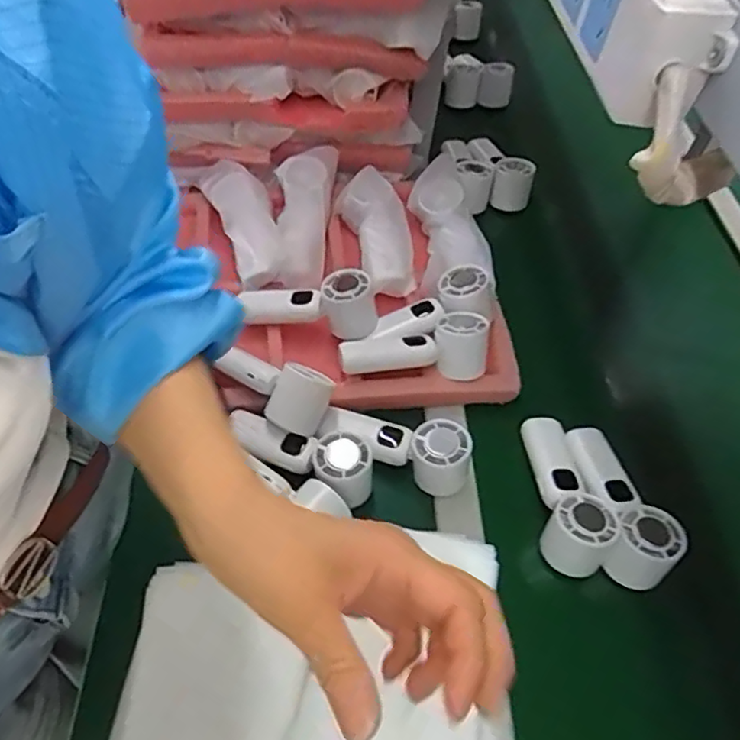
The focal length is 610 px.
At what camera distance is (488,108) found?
1.052 m

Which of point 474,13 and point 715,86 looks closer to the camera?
point 715,86

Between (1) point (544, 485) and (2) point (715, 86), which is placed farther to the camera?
(1) point (544, 485)

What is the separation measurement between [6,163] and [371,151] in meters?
0.658

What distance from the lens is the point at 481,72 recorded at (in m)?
1.040

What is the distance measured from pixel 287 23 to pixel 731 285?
2.085 feet

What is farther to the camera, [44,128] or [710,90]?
[710,90]

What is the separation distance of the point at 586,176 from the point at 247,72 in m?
0.497

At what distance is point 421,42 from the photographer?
27.33 inches

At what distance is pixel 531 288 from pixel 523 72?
524mm

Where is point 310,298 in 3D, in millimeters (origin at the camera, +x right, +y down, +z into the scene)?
(-66, -76, 645)

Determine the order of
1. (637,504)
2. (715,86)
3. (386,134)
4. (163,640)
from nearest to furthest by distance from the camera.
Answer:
(715,86), (163,640), (637,504), (386,134)

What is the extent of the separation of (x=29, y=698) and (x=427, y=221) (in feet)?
2.095

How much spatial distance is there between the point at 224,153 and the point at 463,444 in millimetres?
496

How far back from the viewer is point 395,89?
73.2cm

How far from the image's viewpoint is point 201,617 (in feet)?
1.623

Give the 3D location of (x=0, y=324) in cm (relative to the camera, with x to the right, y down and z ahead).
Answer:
(-15.3, -1.9, 23.9)

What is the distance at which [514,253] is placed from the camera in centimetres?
89.3

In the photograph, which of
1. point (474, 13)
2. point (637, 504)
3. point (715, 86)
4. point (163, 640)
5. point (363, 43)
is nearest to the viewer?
point (715, 86)

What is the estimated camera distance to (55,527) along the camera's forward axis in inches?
15.22

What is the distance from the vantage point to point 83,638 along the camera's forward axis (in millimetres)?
533

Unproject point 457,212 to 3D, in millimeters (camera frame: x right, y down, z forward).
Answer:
(103, -192, 755)

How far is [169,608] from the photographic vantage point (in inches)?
19.68
